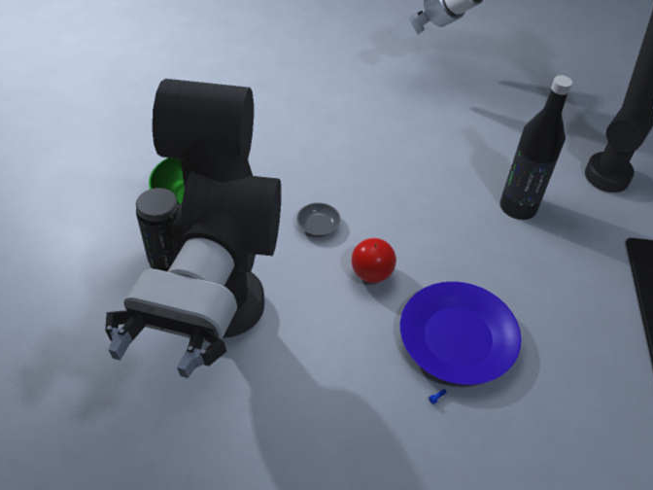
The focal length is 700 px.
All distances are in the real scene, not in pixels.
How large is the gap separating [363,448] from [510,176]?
58.3 centimetres

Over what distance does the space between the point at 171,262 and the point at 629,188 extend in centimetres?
92.2

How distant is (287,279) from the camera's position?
1236mm

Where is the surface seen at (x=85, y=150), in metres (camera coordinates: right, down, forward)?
(-0.477, -0.188, 1.425)

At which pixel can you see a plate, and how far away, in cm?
(460, 332), 117.1 cm

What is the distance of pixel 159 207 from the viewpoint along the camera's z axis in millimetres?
1142

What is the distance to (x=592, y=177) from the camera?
1.407m

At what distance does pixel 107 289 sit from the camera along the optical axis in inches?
47.63

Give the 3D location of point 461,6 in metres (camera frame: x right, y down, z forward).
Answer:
(0.262, -0.464, 1.357)

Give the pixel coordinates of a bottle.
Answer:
(536, 156)

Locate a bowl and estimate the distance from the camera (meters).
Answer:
(318, 219), 1.325 meters

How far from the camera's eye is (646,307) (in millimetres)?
1209

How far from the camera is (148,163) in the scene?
1.408 meters

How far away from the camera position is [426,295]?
120.2cm

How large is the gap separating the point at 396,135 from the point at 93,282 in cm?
67.7

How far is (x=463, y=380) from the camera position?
1.095 m

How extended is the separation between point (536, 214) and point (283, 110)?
58.1 cm
